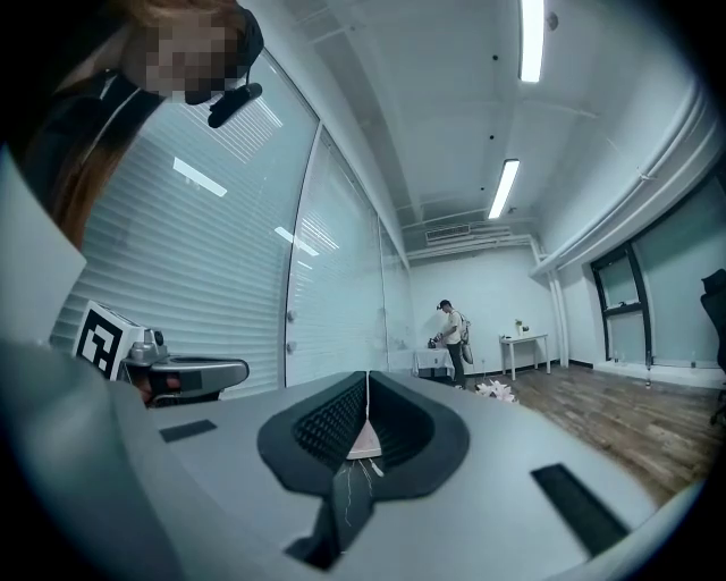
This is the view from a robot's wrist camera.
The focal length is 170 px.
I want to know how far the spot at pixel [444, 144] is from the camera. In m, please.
1.86
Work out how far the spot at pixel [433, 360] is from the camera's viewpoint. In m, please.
3.00
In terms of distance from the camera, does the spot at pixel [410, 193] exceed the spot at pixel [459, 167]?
Yep
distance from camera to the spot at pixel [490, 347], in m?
3.13
